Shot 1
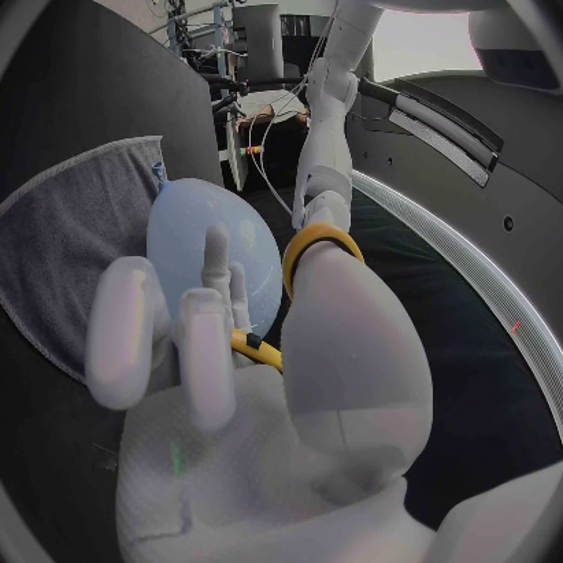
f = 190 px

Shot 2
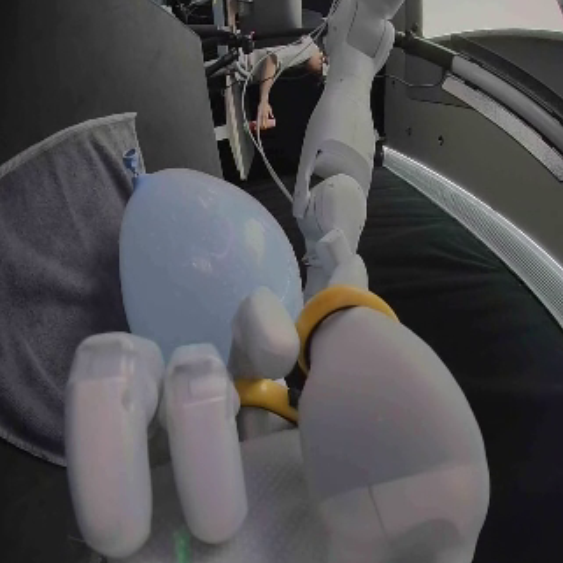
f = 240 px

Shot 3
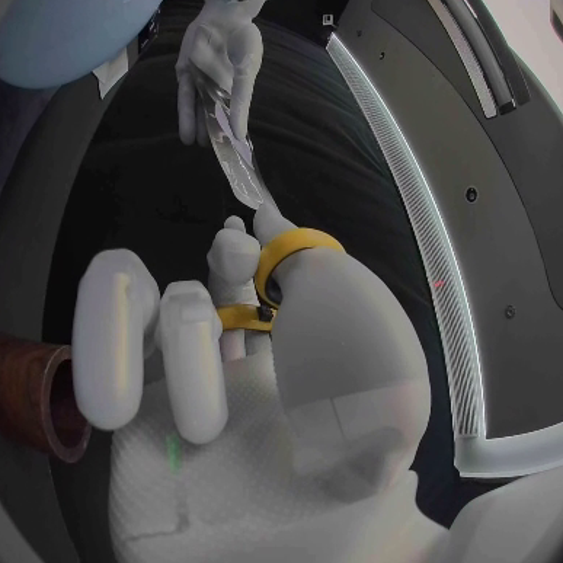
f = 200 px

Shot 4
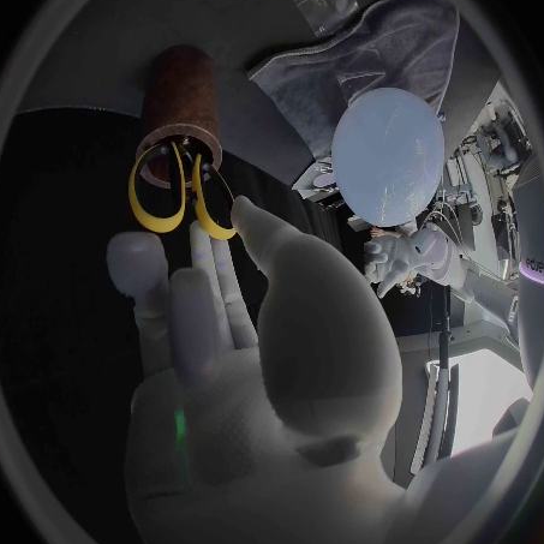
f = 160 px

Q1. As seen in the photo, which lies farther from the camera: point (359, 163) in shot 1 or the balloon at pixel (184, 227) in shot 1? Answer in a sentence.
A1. Point (359, 163) in shot 1 is more distant.

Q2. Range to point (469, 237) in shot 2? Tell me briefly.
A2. 151.2 centimeters from the camera.

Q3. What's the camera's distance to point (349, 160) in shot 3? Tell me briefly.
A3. 118.4 centimeters, roughly.

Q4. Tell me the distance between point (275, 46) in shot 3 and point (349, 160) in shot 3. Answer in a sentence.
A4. That's roughly 125.7 centimeters.

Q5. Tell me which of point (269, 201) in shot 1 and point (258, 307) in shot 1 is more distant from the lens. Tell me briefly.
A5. Point (269, 201) in shot 1, by depth.

